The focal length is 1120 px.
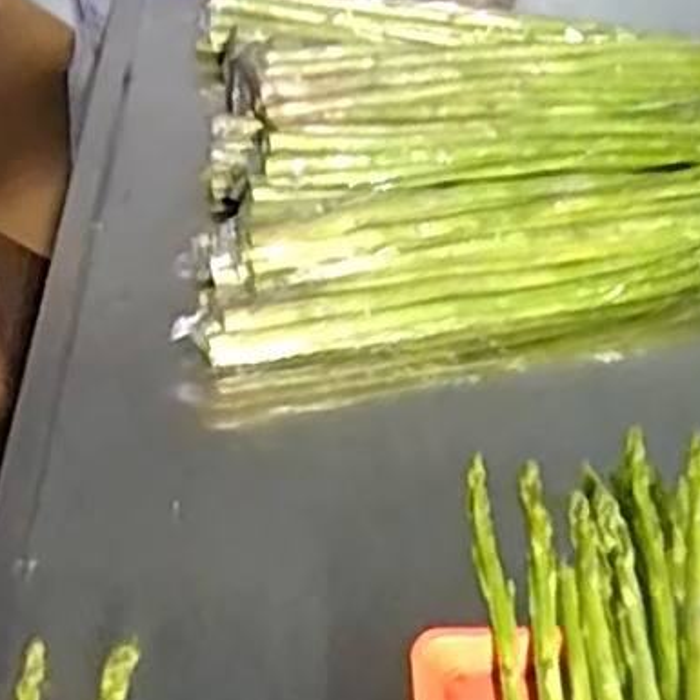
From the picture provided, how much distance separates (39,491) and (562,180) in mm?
352

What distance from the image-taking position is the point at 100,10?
36.08 inches

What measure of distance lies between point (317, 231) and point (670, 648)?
0.302m

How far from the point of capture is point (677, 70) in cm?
72.2

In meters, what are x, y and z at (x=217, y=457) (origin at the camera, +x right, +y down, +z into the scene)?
(-0.074, 0.059, 0.629)

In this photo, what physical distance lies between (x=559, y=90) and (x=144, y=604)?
0.400m

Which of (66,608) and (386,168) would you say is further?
(386,168)

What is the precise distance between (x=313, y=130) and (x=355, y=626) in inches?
11.54

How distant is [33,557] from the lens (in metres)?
0.583

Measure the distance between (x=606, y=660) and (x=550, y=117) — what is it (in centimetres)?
38.5

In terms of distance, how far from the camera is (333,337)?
654 mm

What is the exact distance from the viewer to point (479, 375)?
2.336 ft

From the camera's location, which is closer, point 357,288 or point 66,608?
point 66,608

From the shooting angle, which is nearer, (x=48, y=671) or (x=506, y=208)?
(x=48, y=671)

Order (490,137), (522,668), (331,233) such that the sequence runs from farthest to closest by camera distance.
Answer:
1. (490,137)
2. (331,233)
3. (522,668)

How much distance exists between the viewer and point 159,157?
0.947 m

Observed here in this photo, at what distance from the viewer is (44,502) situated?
0.601 m

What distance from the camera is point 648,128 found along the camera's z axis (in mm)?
717

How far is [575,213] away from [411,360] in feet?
0.438

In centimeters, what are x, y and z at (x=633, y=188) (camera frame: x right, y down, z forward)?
(17.3, -9.9, 67.9)

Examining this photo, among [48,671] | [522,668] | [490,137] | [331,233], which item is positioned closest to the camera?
[522,668]

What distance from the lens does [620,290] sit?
70.3 centimetres

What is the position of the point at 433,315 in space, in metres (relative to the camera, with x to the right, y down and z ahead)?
(0.049, -0.021, 0.661)
